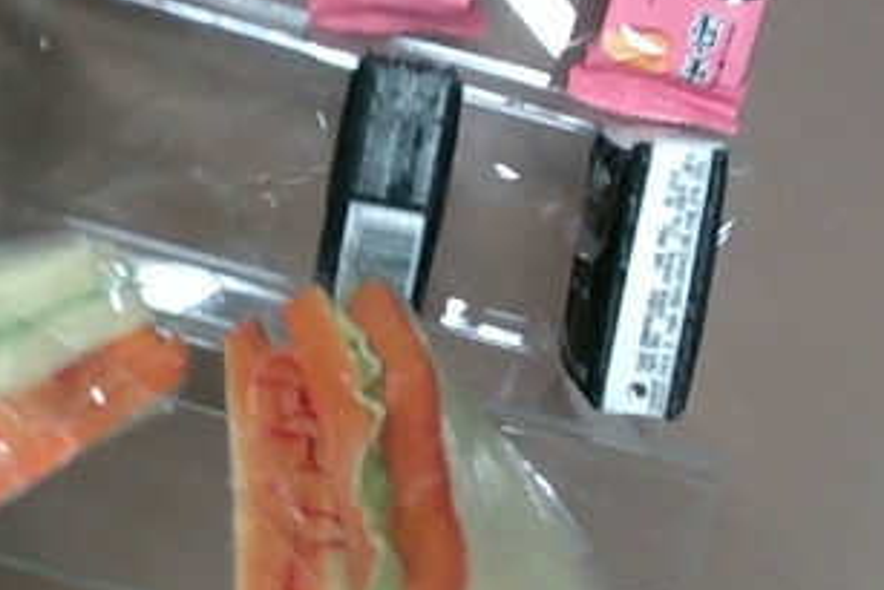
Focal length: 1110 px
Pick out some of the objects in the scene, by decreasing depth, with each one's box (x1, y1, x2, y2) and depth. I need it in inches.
1. black small box: [561, 132, 729, 420]; 11.2 in
2. black small box: [317, 55, 464, 308]; 11.1 in

